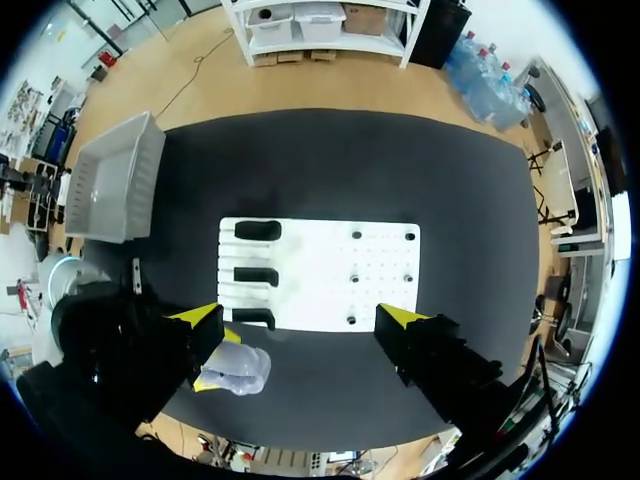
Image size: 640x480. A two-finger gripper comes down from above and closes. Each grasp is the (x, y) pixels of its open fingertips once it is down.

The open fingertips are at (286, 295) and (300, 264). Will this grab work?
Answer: No

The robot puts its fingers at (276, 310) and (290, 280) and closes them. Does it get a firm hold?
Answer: No

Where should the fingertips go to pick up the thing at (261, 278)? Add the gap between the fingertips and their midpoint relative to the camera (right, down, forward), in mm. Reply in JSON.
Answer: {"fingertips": [[259, 288], [260, 259]], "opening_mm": 41, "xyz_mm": [-65, 56, 282]}

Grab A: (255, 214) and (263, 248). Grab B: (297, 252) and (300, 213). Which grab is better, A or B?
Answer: A

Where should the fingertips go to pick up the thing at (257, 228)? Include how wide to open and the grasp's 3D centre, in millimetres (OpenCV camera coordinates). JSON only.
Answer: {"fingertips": [[260, 248], [261, 214]], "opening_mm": 47, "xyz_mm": [-63, -2, 287]}

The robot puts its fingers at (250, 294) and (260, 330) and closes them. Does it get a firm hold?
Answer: Yes

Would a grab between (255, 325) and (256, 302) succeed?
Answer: Yes

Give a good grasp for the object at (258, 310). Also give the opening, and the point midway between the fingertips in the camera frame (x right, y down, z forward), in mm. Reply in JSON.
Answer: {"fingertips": [[256, 327], [257, 300]], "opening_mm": 41, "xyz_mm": [-70, 115, 277]}

